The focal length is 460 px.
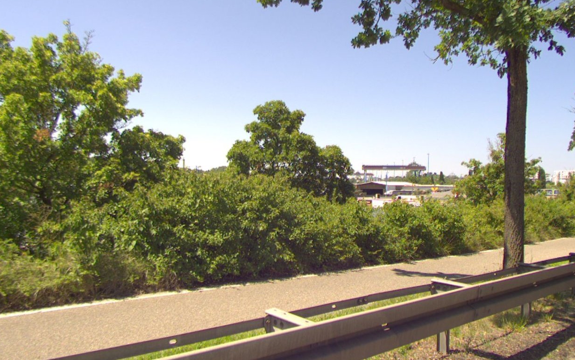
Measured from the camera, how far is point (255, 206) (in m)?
7.65

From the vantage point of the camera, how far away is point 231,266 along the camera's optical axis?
6938 millimetres

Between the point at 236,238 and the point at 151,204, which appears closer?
the point at 151,204

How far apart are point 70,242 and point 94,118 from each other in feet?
9.82

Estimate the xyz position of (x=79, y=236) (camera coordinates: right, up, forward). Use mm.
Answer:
(-2639, -684, 5773)

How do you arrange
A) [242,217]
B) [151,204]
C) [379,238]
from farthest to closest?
[379,238] → [242,217] → [151,204]

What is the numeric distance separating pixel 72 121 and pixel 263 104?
30.4 feet

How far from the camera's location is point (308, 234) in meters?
8.44

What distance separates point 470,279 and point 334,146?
1003cm

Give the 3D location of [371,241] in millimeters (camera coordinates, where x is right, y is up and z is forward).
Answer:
(1756, -1251, 9766)

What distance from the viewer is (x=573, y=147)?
49.9 feet

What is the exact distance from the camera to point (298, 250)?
26.8 feet

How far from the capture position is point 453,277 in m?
8.21

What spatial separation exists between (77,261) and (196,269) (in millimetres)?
1664

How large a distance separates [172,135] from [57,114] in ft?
8.15

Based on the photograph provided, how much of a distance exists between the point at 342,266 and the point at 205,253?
2995 mm

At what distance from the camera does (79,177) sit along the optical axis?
7495 millimetres

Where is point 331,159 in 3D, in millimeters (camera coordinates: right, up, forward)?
(1657, 718, 17476)

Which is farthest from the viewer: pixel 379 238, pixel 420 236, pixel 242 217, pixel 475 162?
pixel 475 162

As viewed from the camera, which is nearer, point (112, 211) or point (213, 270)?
point (213, 270)

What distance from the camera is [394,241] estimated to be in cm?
1028

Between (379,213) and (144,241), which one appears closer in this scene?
(144,241)

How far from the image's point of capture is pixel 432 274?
843 centimetres
